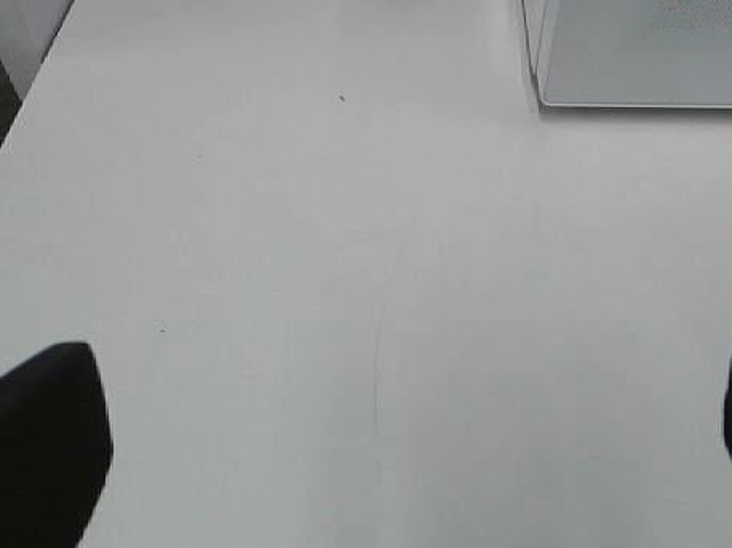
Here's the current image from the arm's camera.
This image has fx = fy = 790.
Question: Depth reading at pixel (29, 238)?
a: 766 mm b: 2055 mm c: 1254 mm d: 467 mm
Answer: d

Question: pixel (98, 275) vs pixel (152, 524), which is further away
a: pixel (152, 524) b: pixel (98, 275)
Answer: b

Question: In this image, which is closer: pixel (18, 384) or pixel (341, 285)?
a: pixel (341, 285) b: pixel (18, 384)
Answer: b

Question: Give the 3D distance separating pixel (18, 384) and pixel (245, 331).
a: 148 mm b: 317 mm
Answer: b

